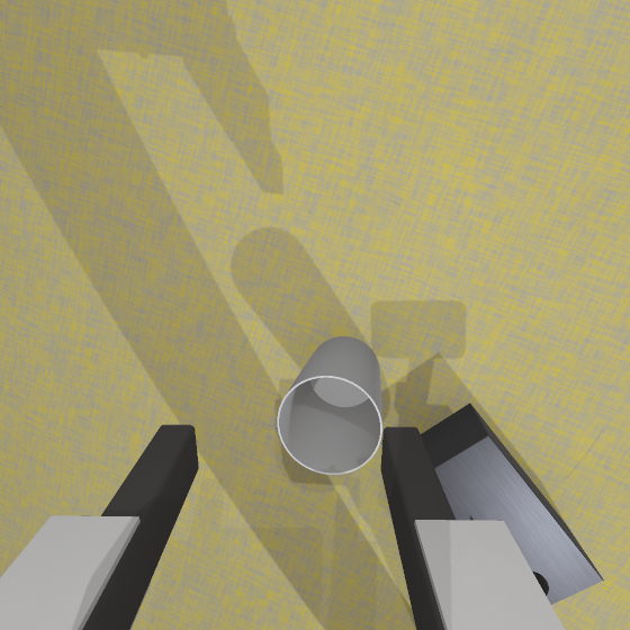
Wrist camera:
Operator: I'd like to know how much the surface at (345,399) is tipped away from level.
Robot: 0°.
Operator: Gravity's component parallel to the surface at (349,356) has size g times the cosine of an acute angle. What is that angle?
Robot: 1°.
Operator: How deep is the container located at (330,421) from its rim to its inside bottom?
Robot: 84 mm.
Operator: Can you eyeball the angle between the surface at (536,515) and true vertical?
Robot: 90°.
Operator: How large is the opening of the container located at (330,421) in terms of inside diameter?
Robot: 54 mm.
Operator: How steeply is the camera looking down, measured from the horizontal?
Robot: 76°.
